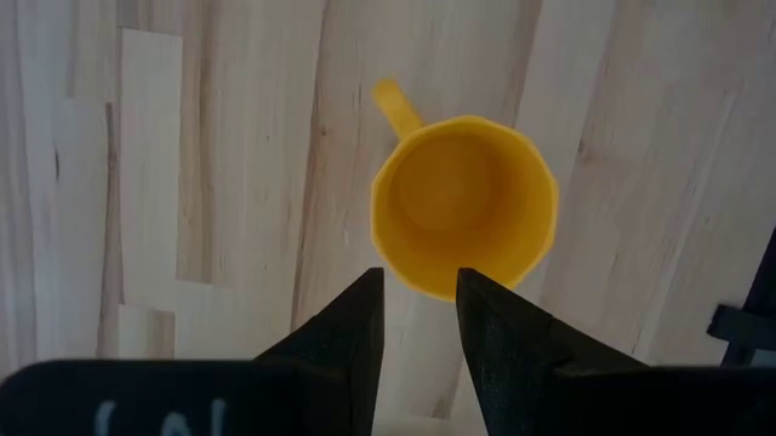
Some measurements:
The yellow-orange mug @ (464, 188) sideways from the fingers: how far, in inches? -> Something like 1.6 inches right.
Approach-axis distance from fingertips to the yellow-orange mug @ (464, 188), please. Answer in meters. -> Something like 0.169 meters.
